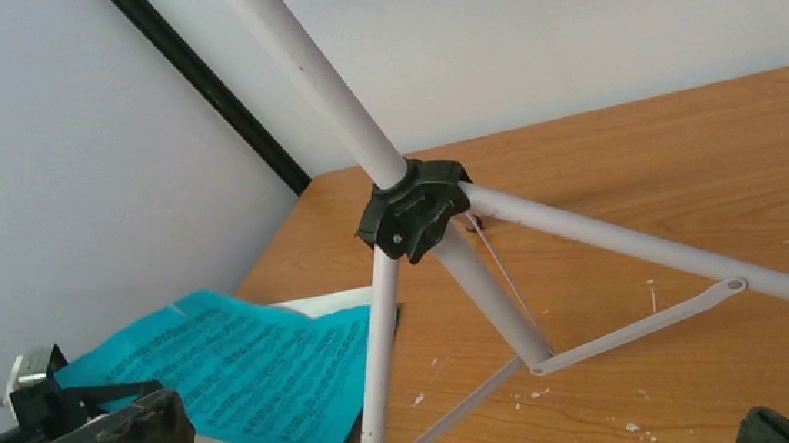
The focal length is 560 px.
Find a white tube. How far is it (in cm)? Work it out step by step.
Position in the image: (280, 33)
Endpoints: (262, 44), (296, 18)
Apparent span = √((296 - 262)² + (44 - 18)²) = 43 px
Real span ≈ 1.8 cm
Distance from the camera = focal length × real span / apparent span = 560 × 1.8 / 43 = 23.4 cm
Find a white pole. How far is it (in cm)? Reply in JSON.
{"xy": [382, 320], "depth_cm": 28.9}
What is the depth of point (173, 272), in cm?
83.4
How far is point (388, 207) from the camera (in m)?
0.277
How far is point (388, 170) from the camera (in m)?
0.276
